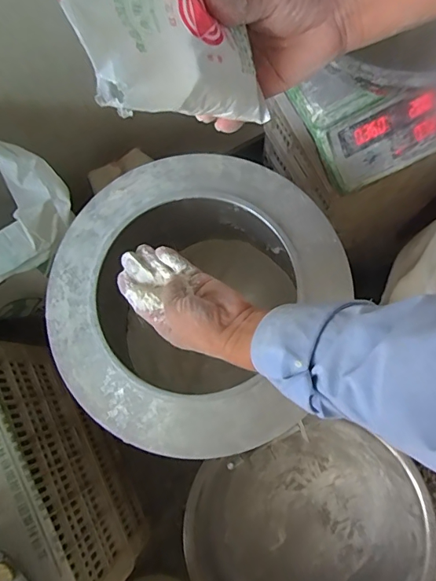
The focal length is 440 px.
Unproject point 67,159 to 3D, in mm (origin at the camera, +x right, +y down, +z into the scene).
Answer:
(-293, -255, 873)

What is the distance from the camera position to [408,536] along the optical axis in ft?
3.298

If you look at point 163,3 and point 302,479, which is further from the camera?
point 302,479

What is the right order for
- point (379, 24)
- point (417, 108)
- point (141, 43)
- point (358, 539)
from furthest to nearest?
point (358, 539), point (417, 108), point (379, 24), point (141, 43)

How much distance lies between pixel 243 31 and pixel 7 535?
0.673 m

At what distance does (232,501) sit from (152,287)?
89.1 centimetres

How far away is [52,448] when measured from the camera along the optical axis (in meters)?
0.779

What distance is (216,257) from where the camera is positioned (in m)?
0.778

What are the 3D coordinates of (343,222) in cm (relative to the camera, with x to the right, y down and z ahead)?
(27.5, -14.7, 94.6)

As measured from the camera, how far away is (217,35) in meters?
0.296

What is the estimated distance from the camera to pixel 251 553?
3.605 feet

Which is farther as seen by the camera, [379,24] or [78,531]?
[78,531]

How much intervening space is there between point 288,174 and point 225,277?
1.036 ft

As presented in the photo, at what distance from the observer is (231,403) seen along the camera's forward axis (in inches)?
18.52

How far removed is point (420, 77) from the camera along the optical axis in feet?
1.546

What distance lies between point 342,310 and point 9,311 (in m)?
0.747

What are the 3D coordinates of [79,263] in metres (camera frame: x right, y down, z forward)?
(-0.161, -0.031, 0.519)

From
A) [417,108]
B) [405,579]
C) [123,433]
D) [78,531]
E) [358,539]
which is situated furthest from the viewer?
[358,539]

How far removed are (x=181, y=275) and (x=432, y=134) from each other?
1.471 ft

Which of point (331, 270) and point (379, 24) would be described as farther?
point (331, 270)

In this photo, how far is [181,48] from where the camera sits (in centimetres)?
27.6

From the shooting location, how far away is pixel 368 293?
1057mm

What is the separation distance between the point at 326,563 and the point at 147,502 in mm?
483
